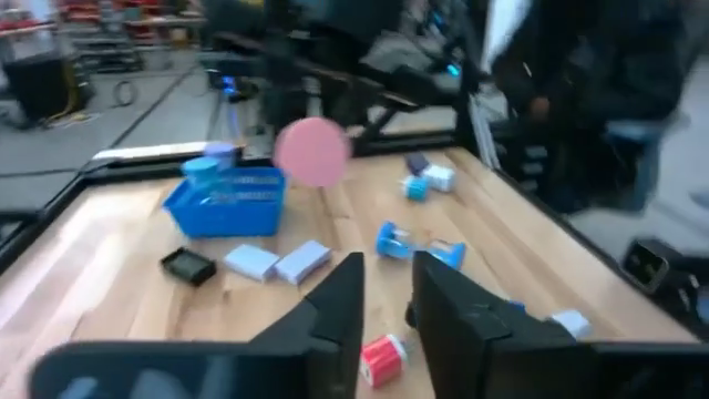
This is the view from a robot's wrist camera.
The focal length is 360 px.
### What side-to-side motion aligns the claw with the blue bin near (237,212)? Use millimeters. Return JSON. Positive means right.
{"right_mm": -170}

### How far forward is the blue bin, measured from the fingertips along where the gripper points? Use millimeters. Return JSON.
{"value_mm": 343}

